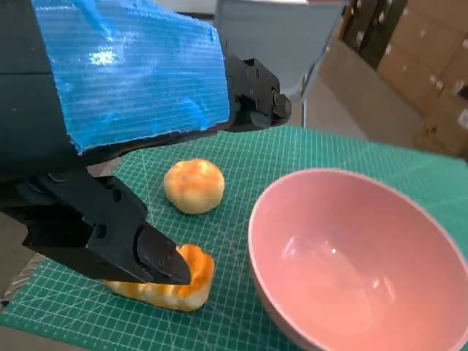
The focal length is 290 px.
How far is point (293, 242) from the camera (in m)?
0.339
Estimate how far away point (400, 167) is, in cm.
49.3
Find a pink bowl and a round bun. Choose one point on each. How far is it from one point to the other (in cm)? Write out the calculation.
Pink bowl: at (356, 270), depth ≈ 32.7 cm
Round bun: at (194, 182), depth ≈ 35.0 cm
Gap in the image plane ≈ 21.4 cm
Depth gap = 35.0 - 32.7 = 2.3 cm
Distance = √(gap in the image plane² + depth gap²) = √(21.4² + 2.3²) = 21.5 cm
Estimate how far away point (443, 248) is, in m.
0.282
